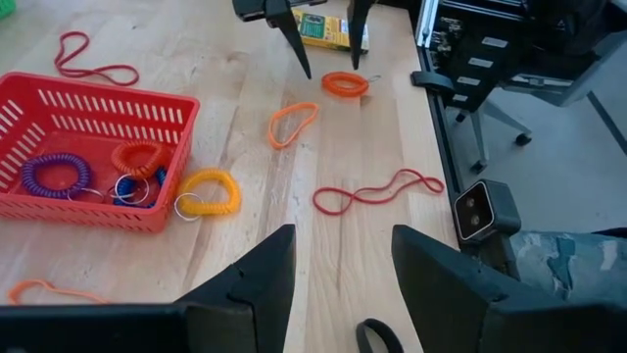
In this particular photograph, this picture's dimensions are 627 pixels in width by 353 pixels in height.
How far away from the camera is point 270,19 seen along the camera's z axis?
32.2 centimetres

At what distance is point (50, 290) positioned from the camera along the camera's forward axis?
0.707 feet

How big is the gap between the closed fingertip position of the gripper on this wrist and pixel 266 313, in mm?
48

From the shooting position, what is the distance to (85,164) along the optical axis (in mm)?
264

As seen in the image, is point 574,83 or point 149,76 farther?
point 574,83

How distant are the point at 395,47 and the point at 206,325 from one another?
1.621ft

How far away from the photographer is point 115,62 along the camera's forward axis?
0.356m

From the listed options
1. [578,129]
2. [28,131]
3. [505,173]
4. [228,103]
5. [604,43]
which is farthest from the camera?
[578,129]

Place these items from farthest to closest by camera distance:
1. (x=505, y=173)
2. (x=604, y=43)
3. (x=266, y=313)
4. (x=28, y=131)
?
1. (x=505, y=173)
2. (x=604, y=43)
3. (x=28, y=131)
4. (x=266, y=313)

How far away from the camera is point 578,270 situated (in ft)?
1.779

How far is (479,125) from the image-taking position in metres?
1.513

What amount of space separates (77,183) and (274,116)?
18.7 centimetres

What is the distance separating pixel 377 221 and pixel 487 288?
9.00 inches

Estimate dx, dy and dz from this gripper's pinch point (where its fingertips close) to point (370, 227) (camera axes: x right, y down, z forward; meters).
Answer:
(0.039, 0.024, 0.174)

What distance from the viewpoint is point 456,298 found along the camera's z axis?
6.7 cm

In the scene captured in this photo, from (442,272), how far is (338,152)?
0.862ft

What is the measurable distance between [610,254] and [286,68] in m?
0.648

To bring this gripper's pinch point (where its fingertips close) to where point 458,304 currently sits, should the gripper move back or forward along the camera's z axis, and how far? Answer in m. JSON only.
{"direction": "back", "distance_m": 0.043}

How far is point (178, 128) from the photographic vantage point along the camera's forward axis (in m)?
0.283

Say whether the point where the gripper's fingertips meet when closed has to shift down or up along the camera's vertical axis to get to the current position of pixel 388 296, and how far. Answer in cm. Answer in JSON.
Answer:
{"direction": "down", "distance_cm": 7.3}

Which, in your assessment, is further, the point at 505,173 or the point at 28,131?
the point at 505,173

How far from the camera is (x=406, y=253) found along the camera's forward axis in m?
0.092

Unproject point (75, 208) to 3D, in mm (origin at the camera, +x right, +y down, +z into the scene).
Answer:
(-157, 19, 205)

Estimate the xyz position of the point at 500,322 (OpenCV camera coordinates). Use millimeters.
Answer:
(32, 24, 54)

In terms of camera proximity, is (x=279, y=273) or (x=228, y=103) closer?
(x=279, y=273)

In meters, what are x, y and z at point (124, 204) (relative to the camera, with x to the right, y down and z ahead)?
(-0.154, 0.020, 0.254)

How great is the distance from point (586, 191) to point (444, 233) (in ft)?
5.654
